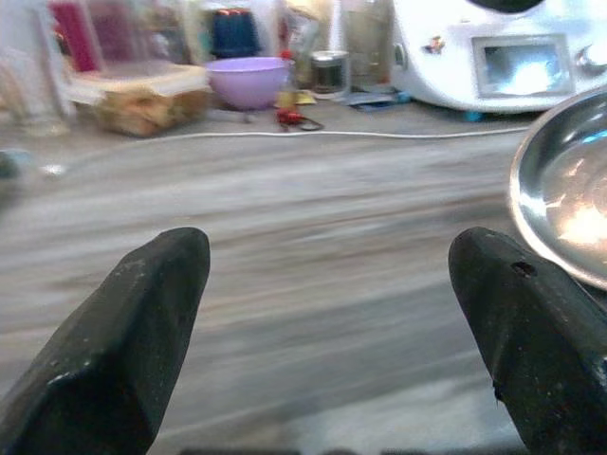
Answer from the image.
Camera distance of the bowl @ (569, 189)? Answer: approx. 23.4 cm
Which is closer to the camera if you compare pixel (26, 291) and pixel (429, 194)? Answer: pixel (26, 291)
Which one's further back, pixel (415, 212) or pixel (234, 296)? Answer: pixel (415, 212)
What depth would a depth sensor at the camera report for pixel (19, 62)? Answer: approx. 47.8 cm
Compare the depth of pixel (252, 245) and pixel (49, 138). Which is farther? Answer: pixel (49, 138)
